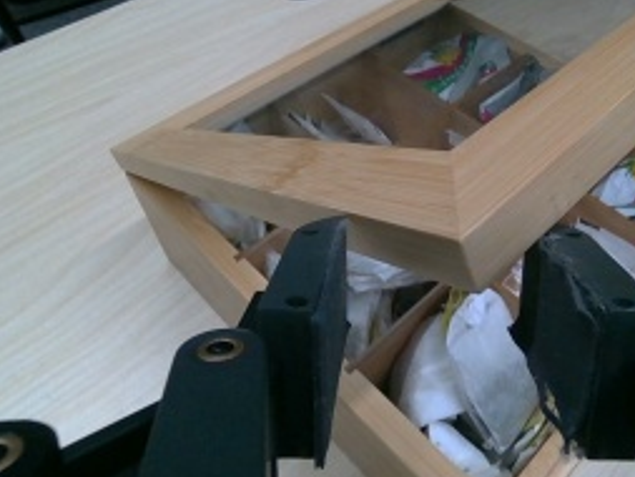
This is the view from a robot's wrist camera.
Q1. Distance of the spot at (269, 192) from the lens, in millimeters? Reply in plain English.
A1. The camera is separated from the spot at (269, 192) by 158 millimeters.

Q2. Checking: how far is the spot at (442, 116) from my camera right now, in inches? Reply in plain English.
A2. From the lens, the spot at (442, 116) is about 11.1 inches away.

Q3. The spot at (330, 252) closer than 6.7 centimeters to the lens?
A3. no

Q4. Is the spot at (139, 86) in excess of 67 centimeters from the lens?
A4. no

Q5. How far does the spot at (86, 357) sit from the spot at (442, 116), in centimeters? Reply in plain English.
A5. The vector from the spot at (442, 116) to the spot at (86, 357) has a length of 22.5 centimeters.

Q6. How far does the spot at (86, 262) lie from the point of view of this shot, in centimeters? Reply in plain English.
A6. The spot at (86, 262) is at a depth of 33.8 centimeters.

